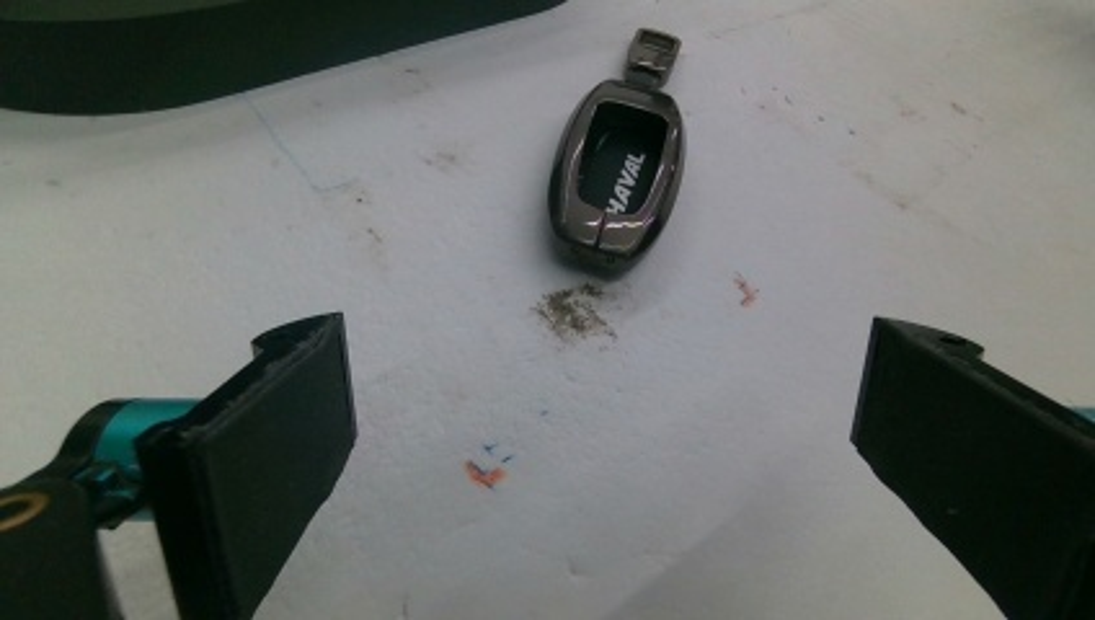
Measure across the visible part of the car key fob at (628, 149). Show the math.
Real size ≈ 4.0 cm
Opposite edges: (566, 131), (682, 166)
Size in the image = √((682 - 566)² + (166 - 131)²) = 121 px
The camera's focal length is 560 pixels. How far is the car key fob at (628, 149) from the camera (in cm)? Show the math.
Distance from the camera = focal length · real size / size in the image = 560 · 4.0 / 121 = 18.5 cm
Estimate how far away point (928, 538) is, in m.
0.137
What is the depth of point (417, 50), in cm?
23.1
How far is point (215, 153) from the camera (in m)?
0.179
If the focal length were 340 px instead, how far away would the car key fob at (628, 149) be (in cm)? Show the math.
Distance from the camera = focal length · real size / size in the image = 340 · 4.0 / 121 = 11.2 cm
